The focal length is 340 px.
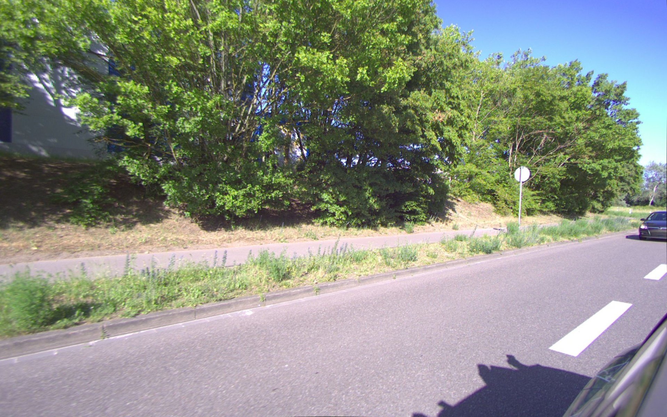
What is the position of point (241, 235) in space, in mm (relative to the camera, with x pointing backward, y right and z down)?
(-10125, -2571, 866)

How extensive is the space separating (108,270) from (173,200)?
378cm

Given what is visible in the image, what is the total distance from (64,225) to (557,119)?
2722 cm

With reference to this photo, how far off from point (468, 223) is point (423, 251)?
9.81 m

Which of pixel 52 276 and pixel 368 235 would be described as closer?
pixel 52 276

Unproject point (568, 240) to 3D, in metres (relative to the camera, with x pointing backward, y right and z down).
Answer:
(-14.23, 9.88, 1.45)

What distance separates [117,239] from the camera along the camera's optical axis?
8.27m

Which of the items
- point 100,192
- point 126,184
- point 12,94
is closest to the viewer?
point 12,94

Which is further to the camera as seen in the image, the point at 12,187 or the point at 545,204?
the point at 545,204

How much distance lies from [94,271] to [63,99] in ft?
10.3

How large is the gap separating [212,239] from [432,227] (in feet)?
33.3

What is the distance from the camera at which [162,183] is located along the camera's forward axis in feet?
31.4

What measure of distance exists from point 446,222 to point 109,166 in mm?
14406

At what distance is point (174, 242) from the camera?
8682mm

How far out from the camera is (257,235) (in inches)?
410

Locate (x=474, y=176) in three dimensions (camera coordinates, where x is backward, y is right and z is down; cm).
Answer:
(-2498, 1056, -199)

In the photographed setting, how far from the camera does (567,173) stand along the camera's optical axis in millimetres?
28789

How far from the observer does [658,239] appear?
53.5 ft

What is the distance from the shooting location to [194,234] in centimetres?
965

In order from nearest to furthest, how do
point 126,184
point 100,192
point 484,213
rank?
point 100,192 → point 126,184 → point 484,213

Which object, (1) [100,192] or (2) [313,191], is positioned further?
(2) [313,191]

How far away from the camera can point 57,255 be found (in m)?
6.96

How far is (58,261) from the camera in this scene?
21.5 feet
